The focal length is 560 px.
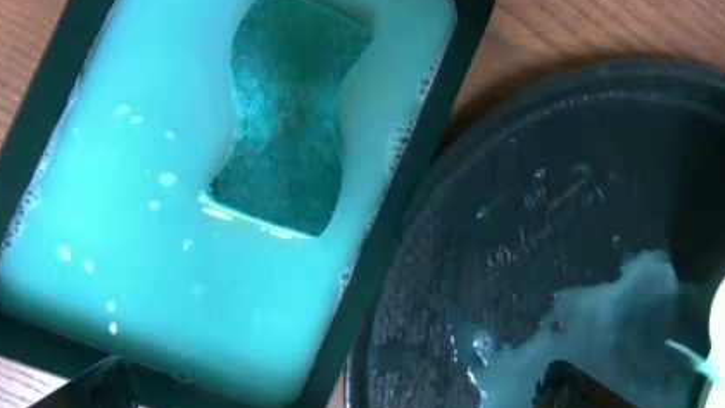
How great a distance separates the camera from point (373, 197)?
1.037 ft

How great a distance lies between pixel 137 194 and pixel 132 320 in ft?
0.219

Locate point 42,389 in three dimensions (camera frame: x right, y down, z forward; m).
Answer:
(-0.169, 0.098, 0.289)

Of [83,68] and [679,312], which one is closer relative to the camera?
[83,68]

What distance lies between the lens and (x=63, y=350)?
0.912 feet

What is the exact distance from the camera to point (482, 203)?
0.328m

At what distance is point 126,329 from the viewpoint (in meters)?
0.291

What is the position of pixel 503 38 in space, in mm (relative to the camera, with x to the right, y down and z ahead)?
(82, -97, 332)

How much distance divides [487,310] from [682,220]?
5.42 inches

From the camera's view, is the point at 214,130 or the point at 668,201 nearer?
the point at 214,130

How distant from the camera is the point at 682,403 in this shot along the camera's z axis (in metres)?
0.362

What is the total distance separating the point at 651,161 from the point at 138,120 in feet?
0.985

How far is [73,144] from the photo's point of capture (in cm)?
28.0

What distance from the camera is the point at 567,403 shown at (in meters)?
0.088

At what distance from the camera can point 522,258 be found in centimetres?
33.5

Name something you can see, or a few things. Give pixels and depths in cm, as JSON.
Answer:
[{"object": "rectangular teal tray", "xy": [109, 253], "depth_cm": 28.6}, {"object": "green sponge", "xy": [290, 104], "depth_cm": 28.3}, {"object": "black tray", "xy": [592, 337], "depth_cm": 34.7}]

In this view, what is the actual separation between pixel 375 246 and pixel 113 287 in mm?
142

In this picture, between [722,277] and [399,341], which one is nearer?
[399,341]
